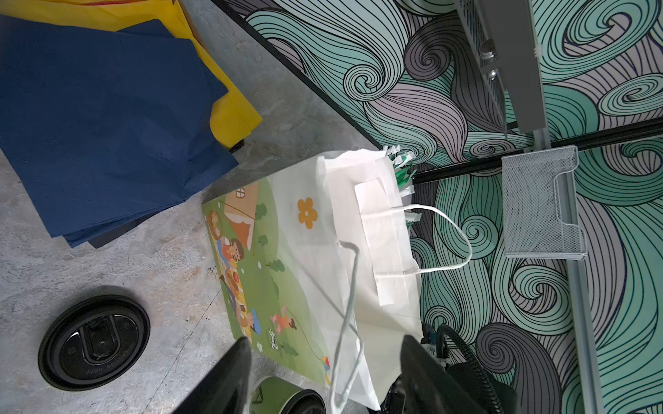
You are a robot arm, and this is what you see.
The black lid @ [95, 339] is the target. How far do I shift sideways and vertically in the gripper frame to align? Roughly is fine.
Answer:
Left 25 cm, then down 14 cm.
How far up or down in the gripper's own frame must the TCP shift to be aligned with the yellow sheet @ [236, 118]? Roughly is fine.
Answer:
Up 5 cm.
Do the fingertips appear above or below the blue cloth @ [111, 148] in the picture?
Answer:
Below.
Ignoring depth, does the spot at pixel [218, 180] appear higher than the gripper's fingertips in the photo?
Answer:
Yes.
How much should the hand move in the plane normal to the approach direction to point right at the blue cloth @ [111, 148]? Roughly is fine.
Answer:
Left 22 cm, then up 4 cm.
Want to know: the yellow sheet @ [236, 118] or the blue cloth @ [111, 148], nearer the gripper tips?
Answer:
The blue cloth.
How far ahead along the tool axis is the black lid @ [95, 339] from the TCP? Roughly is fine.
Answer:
11 cm.
